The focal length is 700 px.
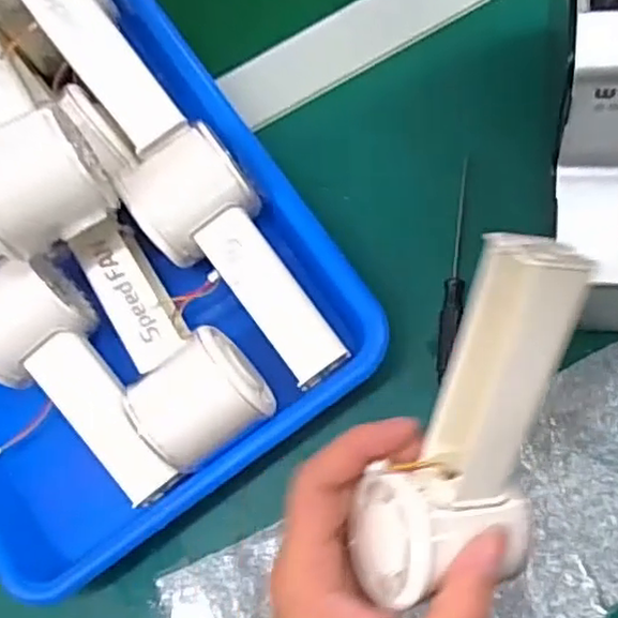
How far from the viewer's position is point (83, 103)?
0.41m

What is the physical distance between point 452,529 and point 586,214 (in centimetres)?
15.6

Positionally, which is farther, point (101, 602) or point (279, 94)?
point (279, 94)

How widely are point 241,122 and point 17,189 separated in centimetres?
13.0

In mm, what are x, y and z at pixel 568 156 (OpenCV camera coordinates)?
(118, -66, 318)

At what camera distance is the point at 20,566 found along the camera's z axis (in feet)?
1.27

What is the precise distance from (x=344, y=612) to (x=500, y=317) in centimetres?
12.5

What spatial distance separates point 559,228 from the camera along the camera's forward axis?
313mm

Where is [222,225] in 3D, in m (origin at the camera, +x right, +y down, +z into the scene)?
(-0.043, -0.040, 0.400)

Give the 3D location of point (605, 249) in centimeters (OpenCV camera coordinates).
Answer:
(13.3, -2.5, 30.6)

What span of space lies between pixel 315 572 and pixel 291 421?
120mm

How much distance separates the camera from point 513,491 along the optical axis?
269 mm

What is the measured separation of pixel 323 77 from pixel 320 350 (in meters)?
0.17

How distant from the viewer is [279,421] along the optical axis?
371 millimetres

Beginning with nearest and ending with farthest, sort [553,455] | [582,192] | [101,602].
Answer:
[582,192]
[553,455]
[101,602]

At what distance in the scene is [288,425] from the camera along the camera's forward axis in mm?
370

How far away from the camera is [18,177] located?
362mm

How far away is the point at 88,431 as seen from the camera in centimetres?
38.8

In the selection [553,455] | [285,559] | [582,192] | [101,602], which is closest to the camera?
[285,559]

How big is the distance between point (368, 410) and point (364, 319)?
0.05 metres

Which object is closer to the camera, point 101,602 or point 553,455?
point 553,455

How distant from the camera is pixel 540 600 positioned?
12.91 inches
